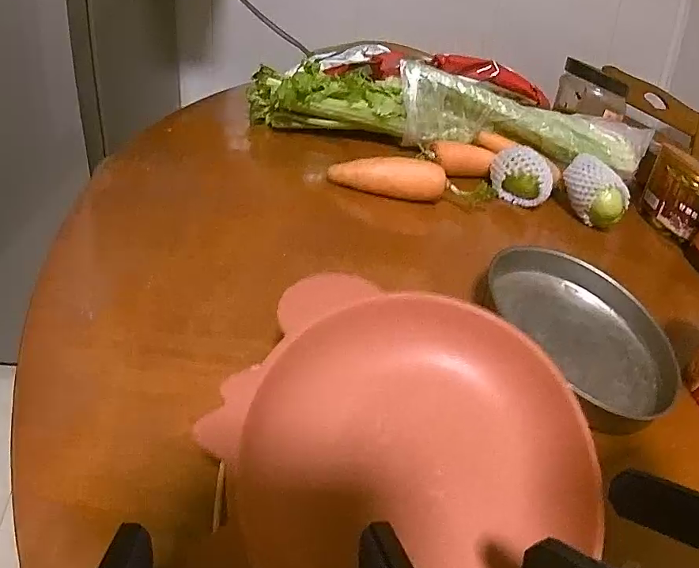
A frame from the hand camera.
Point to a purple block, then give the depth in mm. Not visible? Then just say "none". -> none
What depth does the camera see point <659, 520> at? -> 131 millimeters
Locate a round metal pan with one point. Not visible? Then just say "none". -> <581, 338>
Locate the pink plate and estimate the distance from the camera (mm). Not visible? Then just say "none". -> <407, 441>, 180 millimeters
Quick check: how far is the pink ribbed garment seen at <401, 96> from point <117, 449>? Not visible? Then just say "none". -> none
Compute the depth of point <251, 208> in camera coordinates. -> 332 millimeters
At which pixel can you see a round brown table, and how far away, in mm? Not visible? Then just say "none". -> <146, 299>, 242 millimeters
